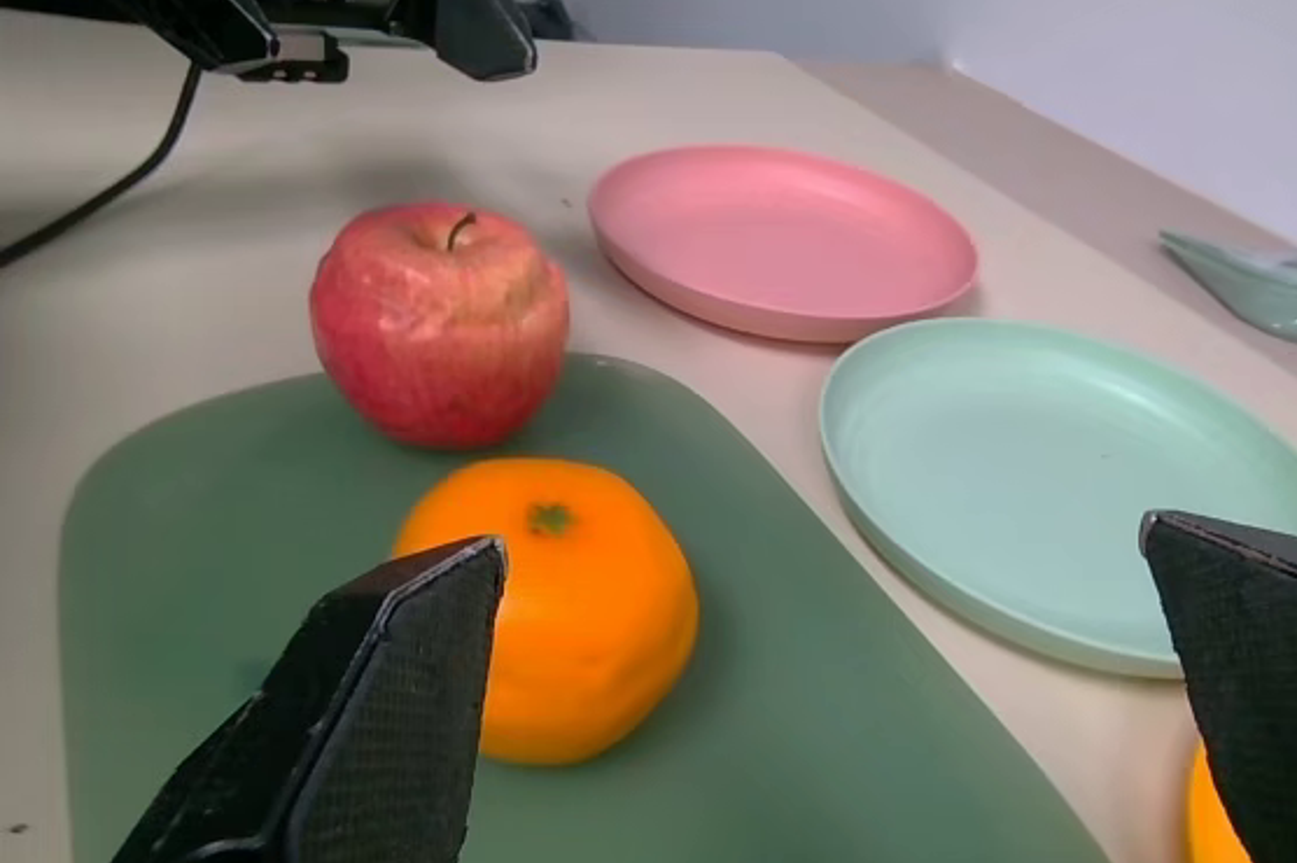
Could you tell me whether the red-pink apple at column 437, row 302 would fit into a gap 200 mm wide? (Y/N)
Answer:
Y
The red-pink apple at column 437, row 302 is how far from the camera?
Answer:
Around 263 mm.
